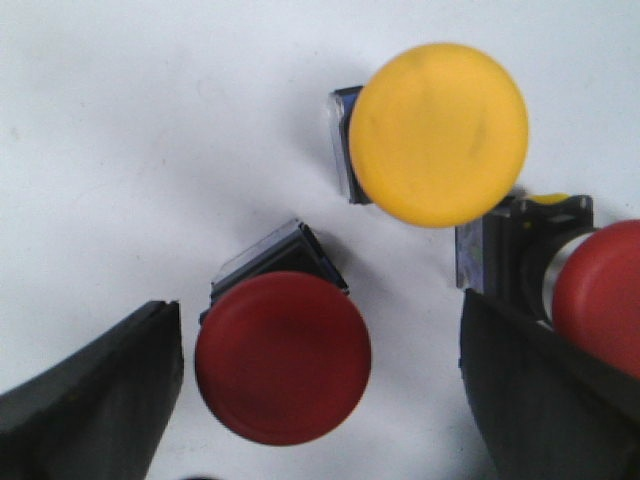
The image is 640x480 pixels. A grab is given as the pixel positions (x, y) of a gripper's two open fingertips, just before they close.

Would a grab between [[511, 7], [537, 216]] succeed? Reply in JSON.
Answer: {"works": false, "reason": "slips"}

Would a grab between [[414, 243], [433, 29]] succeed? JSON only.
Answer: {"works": true}

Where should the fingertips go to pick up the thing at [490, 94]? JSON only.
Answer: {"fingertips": [[404, 20], [406, 249]]}

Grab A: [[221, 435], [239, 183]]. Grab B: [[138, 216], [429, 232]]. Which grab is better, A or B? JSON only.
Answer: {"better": "A", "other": "slips"}

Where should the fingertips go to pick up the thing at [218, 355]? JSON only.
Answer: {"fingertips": [[166, 326], [392, 306]]}

